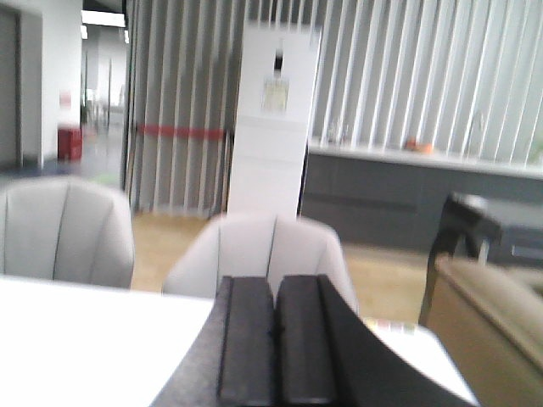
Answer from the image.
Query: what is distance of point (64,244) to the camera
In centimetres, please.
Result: Somewhere near 122.5 cm.
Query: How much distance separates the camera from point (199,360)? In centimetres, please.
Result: Estimated at 8.0 cm.
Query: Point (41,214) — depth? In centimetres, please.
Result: 121.7 cm or so.
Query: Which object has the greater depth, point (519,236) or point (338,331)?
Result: Point (519,236) lies farther out.
